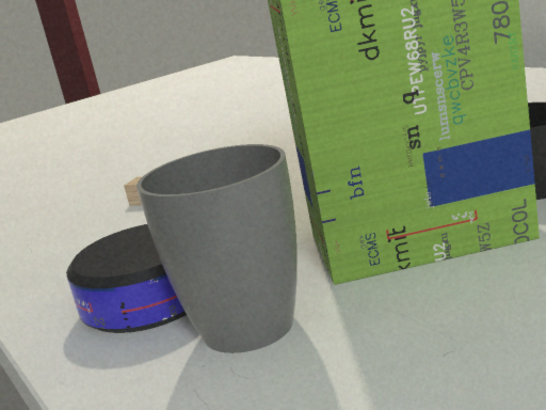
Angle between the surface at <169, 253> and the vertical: 6°
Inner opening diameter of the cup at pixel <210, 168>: 7 cm
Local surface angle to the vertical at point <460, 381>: 90°
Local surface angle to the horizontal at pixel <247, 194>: 89°
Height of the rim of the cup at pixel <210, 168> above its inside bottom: 9 cm
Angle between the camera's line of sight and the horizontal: 19°
